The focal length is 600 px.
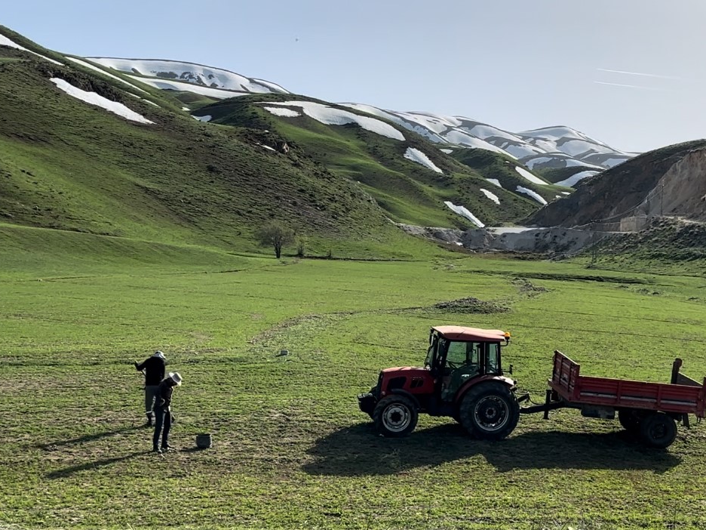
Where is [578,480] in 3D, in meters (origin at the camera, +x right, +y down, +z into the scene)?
(4.38, 4.19, 11.38)

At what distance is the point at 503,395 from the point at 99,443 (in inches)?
346

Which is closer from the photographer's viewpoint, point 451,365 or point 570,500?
point 570,500

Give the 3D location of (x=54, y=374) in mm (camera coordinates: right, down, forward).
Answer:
(-9038, 3317, 18818)

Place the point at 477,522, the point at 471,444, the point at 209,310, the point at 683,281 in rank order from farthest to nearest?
1. the point at 683,281
2. the point at 209,310
3. the point at 471,444
4. the point at 477,522

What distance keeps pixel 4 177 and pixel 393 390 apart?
76198 mm

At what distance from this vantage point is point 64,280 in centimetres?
4541

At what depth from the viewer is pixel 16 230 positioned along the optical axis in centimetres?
5845

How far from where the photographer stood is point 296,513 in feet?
32.2

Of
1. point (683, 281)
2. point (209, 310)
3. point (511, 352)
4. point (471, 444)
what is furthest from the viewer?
point (683, 281)

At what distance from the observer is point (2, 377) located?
18.3 meters

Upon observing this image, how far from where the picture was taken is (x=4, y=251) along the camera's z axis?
5335 cm

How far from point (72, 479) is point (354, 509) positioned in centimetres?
520

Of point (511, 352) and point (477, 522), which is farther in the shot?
point (511, 352)

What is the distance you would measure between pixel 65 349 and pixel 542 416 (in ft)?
54.7

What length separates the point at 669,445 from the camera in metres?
13.4

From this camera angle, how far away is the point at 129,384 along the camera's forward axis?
17.9 m

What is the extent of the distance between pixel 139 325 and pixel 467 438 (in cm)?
1887

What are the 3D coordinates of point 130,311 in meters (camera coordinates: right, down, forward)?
(-11.56, 2.42, 31.99)

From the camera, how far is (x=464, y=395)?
1347 centimetres

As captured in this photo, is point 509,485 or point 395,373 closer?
point 509,485

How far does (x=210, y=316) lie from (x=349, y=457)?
20448 millimetres

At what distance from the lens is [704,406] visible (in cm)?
1308
